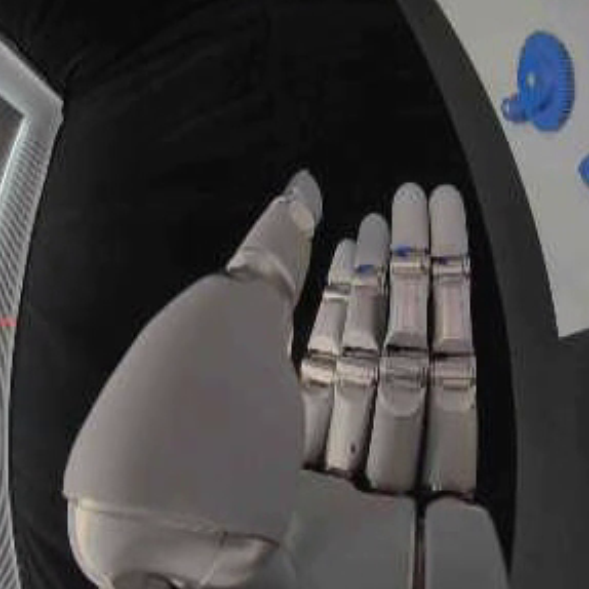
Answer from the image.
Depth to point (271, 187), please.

Looks like 71.3 cm.

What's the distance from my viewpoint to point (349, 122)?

It's about 71.3 cm away.

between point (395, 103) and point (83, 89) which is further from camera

I'd go with point (83, 89).

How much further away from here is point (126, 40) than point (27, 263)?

Point (126, 40) is farther by 14.7 cm.

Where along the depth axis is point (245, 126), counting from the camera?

I'd estimate 79.5 cm.

